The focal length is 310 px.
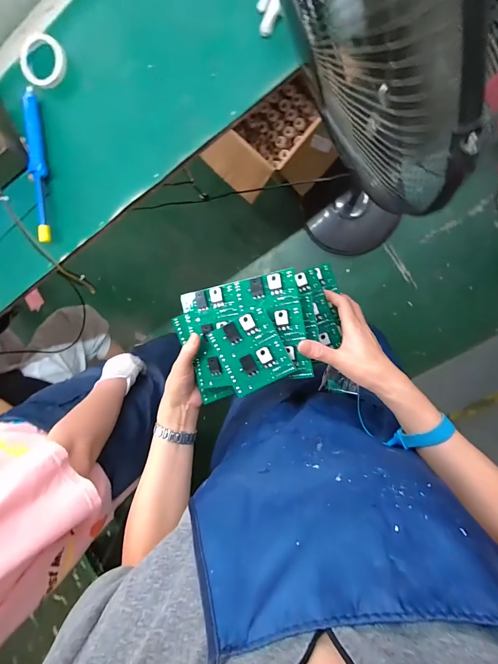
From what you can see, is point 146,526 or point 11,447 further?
point 11,447

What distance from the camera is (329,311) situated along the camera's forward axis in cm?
44.1

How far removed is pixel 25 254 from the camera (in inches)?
28.03

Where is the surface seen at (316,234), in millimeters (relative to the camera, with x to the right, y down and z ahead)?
(289, -415, 1339)

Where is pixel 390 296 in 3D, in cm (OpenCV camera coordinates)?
(61.1, -15.1, 135.4)

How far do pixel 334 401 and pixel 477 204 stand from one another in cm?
124.2

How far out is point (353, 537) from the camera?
209 mm

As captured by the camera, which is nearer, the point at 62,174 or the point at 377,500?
the point at 377,500

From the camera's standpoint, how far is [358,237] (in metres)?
1.288

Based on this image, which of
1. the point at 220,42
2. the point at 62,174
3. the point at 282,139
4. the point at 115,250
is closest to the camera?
the point at 220,42

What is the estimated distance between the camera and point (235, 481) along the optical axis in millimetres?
292

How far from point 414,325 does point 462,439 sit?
115.3 cm

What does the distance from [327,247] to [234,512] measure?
1.257m

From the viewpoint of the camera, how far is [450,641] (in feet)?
0.546

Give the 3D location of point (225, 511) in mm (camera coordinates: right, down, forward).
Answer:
(-20, 148, 260)

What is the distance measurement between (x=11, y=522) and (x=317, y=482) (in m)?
0.356

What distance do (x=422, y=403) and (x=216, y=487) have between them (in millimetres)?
240

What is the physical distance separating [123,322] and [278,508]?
1551mm

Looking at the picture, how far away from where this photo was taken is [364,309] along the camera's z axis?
4.603 feet

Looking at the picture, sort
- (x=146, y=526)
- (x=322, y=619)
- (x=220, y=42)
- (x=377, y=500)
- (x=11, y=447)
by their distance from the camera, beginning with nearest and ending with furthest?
(x=322, y=619) → (x=377, y=500) → (x=146, y=526) → (x=11, y=447) → (x=220, y=42)

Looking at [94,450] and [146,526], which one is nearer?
[146,526]

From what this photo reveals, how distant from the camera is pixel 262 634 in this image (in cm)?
17.3

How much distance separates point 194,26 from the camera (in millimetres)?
587
